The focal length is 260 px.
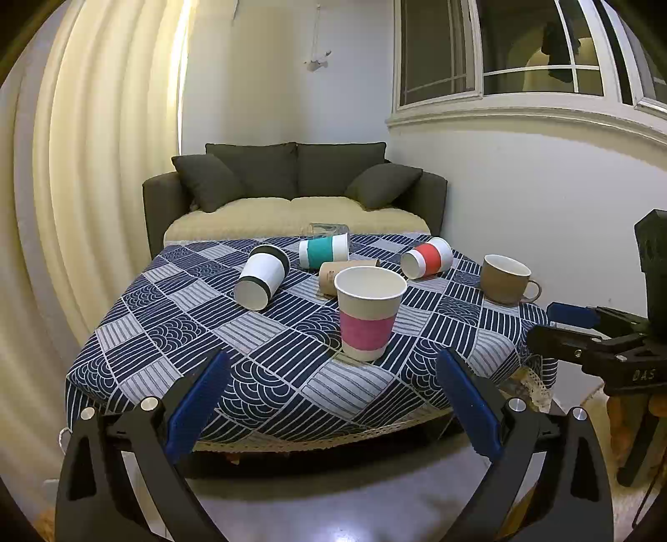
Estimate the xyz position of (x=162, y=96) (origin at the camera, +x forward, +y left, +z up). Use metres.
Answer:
(1.005, 1.055, 1.120)

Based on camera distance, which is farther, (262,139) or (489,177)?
(262,139)

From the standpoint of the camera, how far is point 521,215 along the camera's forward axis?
0.688 m

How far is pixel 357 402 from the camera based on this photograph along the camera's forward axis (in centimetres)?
25.4

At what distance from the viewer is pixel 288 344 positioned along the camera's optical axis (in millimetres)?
299

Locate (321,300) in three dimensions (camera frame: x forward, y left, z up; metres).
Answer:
(0.401, 0.020, -0.034)

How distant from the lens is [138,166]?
0.932 m

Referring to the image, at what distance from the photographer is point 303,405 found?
0.240m

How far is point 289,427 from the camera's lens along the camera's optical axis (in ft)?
0.801

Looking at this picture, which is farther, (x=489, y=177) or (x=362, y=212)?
(x=362, y=212)

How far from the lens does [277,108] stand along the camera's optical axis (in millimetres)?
1319

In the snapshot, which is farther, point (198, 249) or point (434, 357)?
point (198, 249)

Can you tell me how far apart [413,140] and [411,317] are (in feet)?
4.199

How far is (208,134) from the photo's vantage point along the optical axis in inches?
51.03

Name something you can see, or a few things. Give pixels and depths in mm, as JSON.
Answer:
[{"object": "pink-banded cup", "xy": [369, 312], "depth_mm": 245}]

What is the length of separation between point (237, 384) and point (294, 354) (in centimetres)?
7.6

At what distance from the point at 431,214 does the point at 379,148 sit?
23.28 inches

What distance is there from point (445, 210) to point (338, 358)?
105.7 cm
